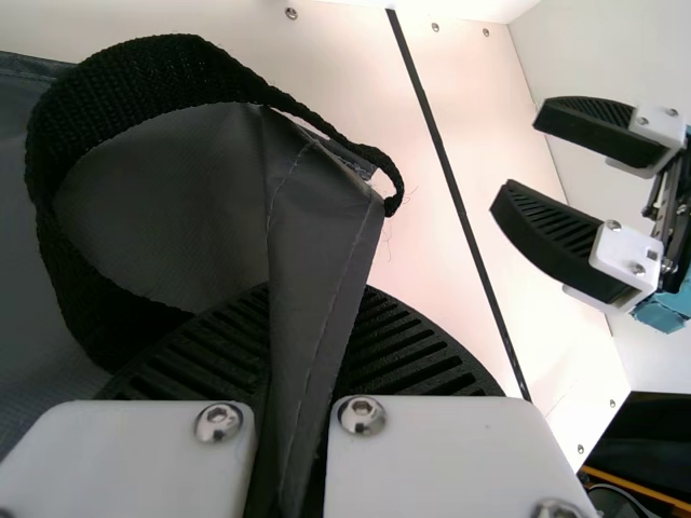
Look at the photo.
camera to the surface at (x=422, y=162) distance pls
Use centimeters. Maybe 53.6 cm.
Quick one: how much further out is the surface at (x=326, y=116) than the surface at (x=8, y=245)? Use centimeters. Something like 23.2 cm.
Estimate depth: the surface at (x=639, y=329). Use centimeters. 69.9 cm, roughly.
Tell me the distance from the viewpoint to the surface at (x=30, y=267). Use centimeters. Depth: 23.3 cm.
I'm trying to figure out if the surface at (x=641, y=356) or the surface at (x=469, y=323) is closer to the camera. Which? Going with the surface at (x=469, y=323).
